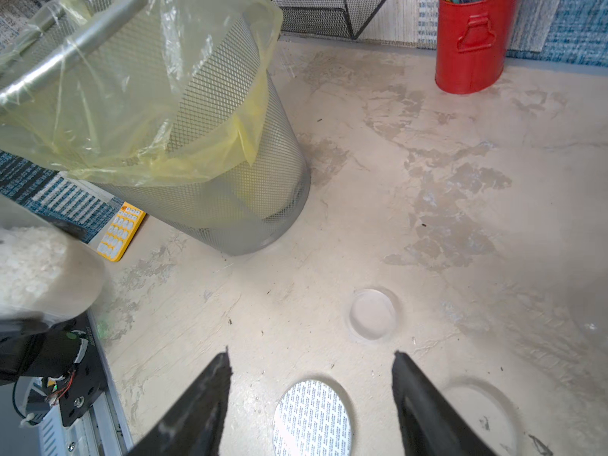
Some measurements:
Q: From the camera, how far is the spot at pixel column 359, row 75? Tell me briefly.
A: 49.3 centimeters from the camera.
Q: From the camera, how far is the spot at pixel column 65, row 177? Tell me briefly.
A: 58.9 centimeters from the camera.
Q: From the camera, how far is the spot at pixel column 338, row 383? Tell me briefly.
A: 27.5 centimeters from the camera.
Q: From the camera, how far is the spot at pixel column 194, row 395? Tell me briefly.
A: 7.4 centimeters from the camera.
